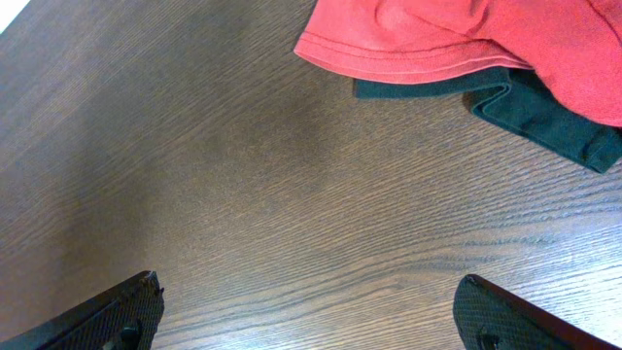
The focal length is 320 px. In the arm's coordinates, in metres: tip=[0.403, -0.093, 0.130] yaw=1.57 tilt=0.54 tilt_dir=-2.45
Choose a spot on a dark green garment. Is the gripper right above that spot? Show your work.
Dark green garment: pixel (510, 98)
Where the gripper would land: (379, 219)
Offset right in the image ≈ 0.078 m
Offset up in the image ≈ 0.079 m
Image right, in the arm's axes = (cos(yaw), sin(yaw)) = (cos(1.57), sin(1.57)) = (0.001, 1.000)
Image up, in the arm's axes = (-sin(yaw), cos(yaw)) = (-1.000, 0.001)
Move = offset right × image right + offset up × image up = 0.078 × (0.001, 1.000) + 0.079 × (-1.000, 0.001) = (-0.079, 0.078) m
Target = tip + move = (0.403, -0.093) + (-0.079, 0.078) = (0.324, -0.015) m
Length of the move = √((-0.079)² + 0.078²) = 0.111 m
Lined up (within 0.02 m)? 0.111 ≥ 0.02, so no
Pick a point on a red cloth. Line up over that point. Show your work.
Red cloth: pixel (402, 42)
Where the gripper would land: (379, 219)
Offset right in the image ≈ 0.015 m
Offset up in the image ≈ 0.121 m
Image right, in the arm's axes = (cos(yaw), sin(yaw)) = (cos(1.57), sin(1.57)) = (0.001, 1.000)
Image up, in the arm's axes = (-sin(yaw), cos(yaw)) = (-1.000, 0.001)
Move = offset right × image right + offset up × image up = 0.015 × (0.001, 1.000) + 0.121 × (-1.000, 0.001) = (-0.121, 0.015) m
Target = tip + move = (0.403, -0.093) + (-0.121, 0.015) = (0.282, -0.078) m
Length of the move = √((-0.121)² + 0.015²) = 0.122 m
Lined up to begin with (within 0.02 m)? 0.122 ≥ 0.02, so no
